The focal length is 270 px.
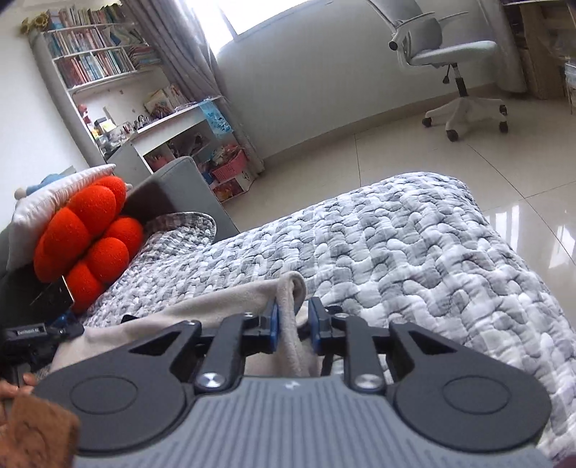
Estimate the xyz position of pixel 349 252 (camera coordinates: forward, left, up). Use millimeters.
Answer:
(233, -53, -12)

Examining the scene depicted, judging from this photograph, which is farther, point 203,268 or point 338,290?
point 203,268

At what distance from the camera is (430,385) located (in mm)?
49

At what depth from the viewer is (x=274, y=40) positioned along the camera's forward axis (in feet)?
5.26

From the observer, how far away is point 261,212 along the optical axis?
1571 millimetres

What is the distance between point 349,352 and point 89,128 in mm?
1654

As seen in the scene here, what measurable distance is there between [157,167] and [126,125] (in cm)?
46.8

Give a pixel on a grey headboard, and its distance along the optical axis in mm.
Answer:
(173, 191), 678 mm

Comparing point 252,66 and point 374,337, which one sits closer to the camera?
point 374,337

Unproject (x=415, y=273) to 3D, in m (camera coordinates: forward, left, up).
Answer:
(0.179, -0.092, -0.026)

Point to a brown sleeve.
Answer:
(40, 421)

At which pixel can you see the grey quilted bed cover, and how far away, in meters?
(396, 252), 0.206 meters

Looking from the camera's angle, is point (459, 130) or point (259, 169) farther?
point (259, 169)

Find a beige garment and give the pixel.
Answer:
(223, 302)

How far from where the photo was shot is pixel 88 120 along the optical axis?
3.534ft

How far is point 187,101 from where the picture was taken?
1.82m

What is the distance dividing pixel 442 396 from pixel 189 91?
229.2 centimetres

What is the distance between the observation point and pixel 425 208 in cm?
22.9

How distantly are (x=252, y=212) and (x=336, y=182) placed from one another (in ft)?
1.80

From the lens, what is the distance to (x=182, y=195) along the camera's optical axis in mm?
708

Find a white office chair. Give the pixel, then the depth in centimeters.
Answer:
[454,54], 89.8 centimeters

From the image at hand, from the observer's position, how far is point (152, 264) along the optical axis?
0.54m
